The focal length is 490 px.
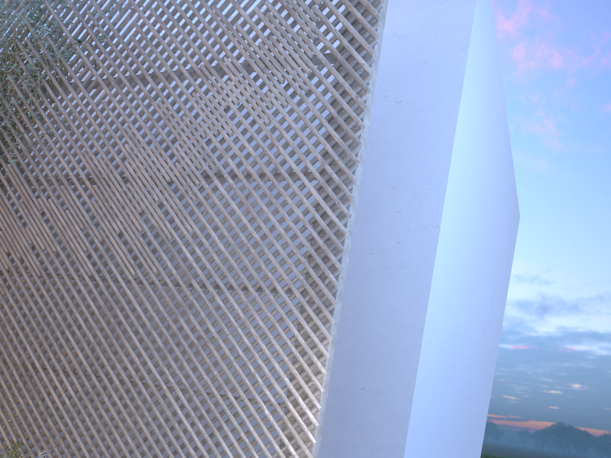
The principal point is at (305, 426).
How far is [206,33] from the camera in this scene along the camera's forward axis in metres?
4.97

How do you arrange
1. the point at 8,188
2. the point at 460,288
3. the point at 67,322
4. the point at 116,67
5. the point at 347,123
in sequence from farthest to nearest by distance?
the point at 67,322 → the point at 460,288 → the point at 8,188 → the point at 116,67 → the point at 347,123

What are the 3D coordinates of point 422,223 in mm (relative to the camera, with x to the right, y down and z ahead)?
(932, -1622, 3921)

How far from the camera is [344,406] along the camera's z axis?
4163mm

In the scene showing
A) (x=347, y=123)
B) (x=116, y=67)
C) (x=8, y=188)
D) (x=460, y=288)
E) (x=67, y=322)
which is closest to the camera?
(x=347, y=123)

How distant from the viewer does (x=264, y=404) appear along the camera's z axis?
10.8ft

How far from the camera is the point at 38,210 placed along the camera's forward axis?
4046 millimetres

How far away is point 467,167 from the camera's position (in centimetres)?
435

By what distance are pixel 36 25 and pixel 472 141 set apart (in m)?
3.85

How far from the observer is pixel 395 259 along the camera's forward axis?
401 cm

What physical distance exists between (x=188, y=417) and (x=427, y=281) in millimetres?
2139

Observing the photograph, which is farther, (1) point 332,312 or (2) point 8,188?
(2) point 8,188

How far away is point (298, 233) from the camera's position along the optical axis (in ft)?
10.6

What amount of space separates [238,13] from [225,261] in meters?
1.75

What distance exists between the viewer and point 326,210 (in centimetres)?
316

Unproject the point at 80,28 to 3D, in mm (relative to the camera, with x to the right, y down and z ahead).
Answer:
(-1824, -3224, 3975)

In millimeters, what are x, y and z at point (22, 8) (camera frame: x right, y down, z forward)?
(-2265, -3354, 3935)

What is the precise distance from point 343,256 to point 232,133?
121cm

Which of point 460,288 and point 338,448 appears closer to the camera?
point 338,448

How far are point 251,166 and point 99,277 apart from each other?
1.50 metres

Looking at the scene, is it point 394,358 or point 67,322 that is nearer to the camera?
point 394,358

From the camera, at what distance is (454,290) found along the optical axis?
4.66 m

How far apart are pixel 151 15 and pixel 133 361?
8.66 feet
